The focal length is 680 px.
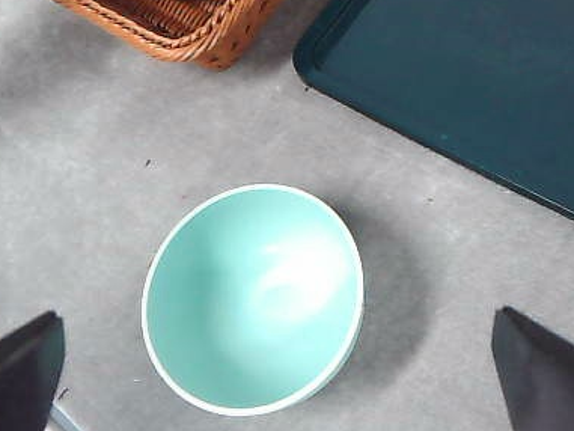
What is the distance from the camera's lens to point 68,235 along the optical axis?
1.536 feet

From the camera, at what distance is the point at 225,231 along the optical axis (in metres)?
0.394

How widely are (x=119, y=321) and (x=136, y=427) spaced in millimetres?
65

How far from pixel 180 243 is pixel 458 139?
17.4 cm

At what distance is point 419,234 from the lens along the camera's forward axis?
0.391 metres

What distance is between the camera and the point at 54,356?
4.73 inches

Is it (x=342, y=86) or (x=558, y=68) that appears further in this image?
(x=342, y=86)

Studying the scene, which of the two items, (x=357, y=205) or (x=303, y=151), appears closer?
(x=357, y=205)

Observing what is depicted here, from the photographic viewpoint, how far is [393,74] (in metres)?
0.434

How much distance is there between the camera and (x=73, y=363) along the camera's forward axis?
42.8cm

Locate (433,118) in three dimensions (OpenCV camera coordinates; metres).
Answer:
(0.089, -0.059, 0.412)

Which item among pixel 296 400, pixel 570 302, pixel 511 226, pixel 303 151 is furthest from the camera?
pixel 303 151

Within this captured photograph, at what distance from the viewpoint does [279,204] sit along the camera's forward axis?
1.248 ft

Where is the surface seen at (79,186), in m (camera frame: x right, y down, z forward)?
(-0.148, -0.021, 0.483)

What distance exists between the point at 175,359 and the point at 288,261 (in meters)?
0.093

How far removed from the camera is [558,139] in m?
0.383

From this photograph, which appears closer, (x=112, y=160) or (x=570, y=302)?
(x=570, y=302)

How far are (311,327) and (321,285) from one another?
26 mm

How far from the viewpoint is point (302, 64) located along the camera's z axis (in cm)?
45.7

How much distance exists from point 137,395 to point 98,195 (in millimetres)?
144

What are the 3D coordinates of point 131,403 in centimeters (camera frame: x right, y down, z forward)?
(-9.1, 11.0, 40.7)

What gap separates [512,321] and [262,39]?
15.71 inches

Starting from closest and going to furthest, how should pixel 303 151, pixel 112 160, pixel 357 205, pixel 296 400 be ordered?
pixel 296 400 < pixel 357 205 < pixel 303 151 < pixel 112 160
